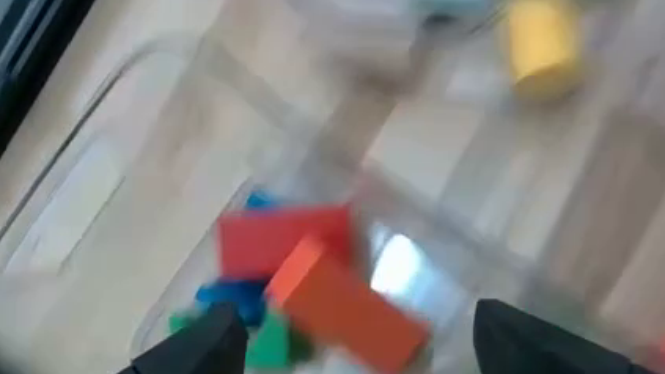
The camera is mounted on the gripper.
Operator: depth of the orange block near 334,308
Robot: 21.8cm.
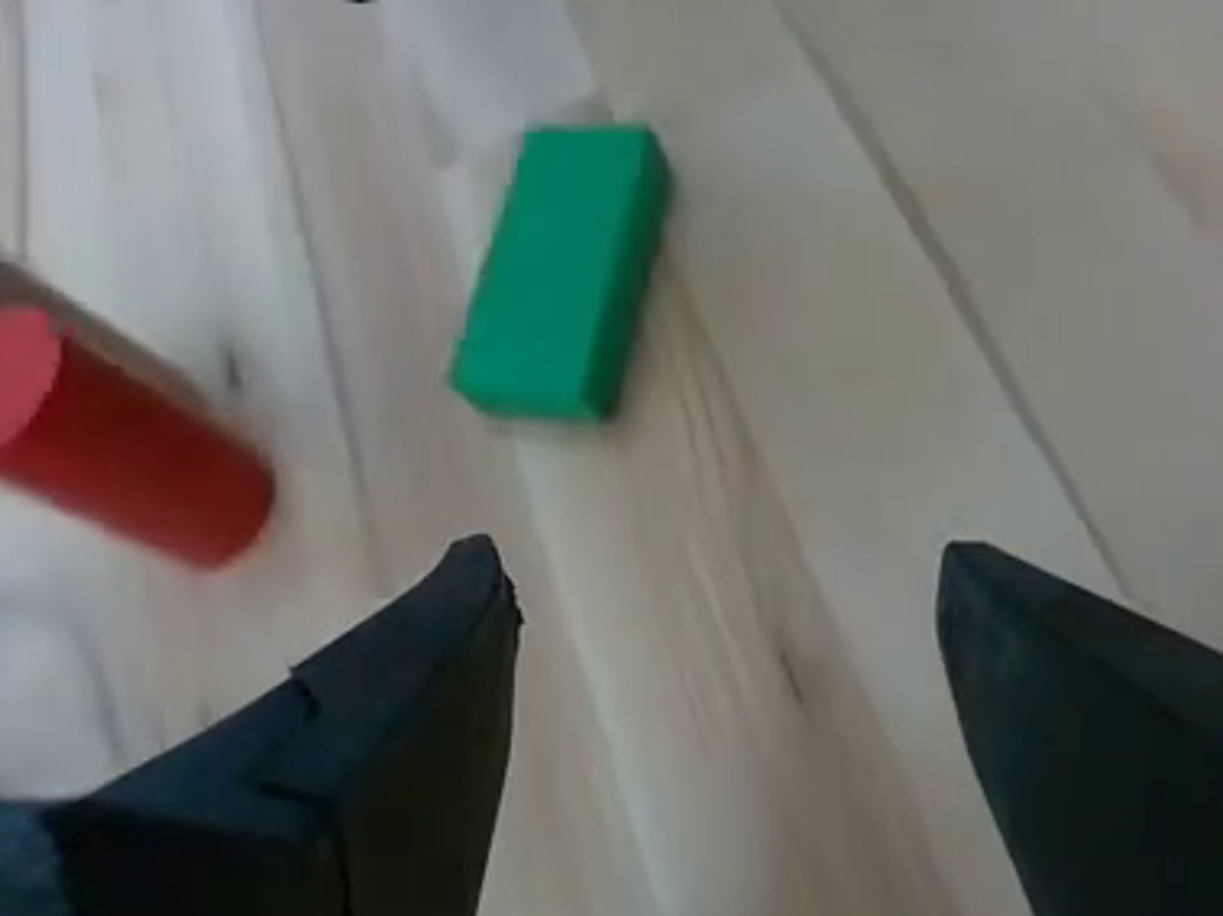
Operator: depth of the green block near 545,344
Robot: 19.9cm.
